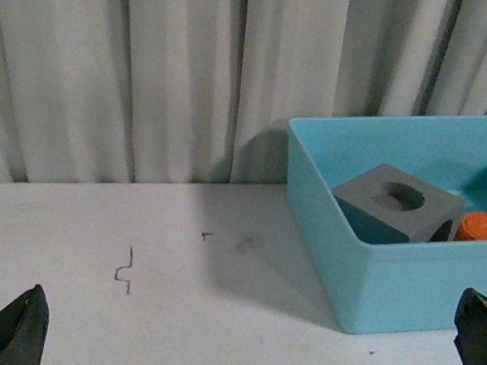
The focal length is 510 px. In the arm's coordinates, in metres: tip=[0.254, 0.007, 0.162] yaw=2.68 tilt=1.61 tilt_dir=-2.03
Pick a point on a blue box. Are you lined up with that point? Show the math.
Blue box: at (387, 287)
Going straight down, the gripper lands: below the image
Error right in the image ~ 0.151 m
Error up in the image ~ 0.236 m
Image right, in the arm's axes = (cos(yaw), sin(yaw)) = (cos(2.68), sin(2.68)) = (-0.895, 0.445)
Image up, in the arm's axes = (-sin(yaw), cos(yaw)) = (-0.445, -0.895)
Move = error right * image right + error up * image up = 0.151 * (-0.895, 0.445) + 0.236 * (-0.445, -0.895) = (-0.240, -0.144) m
Target = tip + move = (0.254, 0.007) + (-0.240, -0.144) = (0.014, -0.137) m
Distance to move = sqrt((-0.240)**2 + (-0.144)**2) = 0.280 m
Lined up (within 0.02 m)? 0.280 >= 0.02, so no
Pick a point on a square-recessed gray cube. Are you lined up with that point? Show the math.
Square-recessed gray cube: at (390, 206)
Going straight down, the gripper lands: below the image
Error right in the image ~ 0.177 m
Error up in the image ~ 0.323 m
Image right, in the arm's axes = (cos(yaw), sin(yaw)) = (cos(2.68), sin(2.68)) = (-0.895, 0.445)
Image up, in the arm's axes = (-sin(yaw), cos(yaw)) = (-0.445, -0.895)
Move = error right * image right + error up * image up = 0.177 * (-0.895, 0.445) + 0.323 * (-0.445, -0.895) = (-0.302, -0.210) m
Target = tip + move = (0.254, 0.007) + (-0.302, -0.210) = (-0.048, -0.203) m
Distance to move = sqrt((-0.302)**2 + (-0.210)**2) = 0.368 m
Lined up (within 0.02 m)? 0.368 >= 0.02, so no
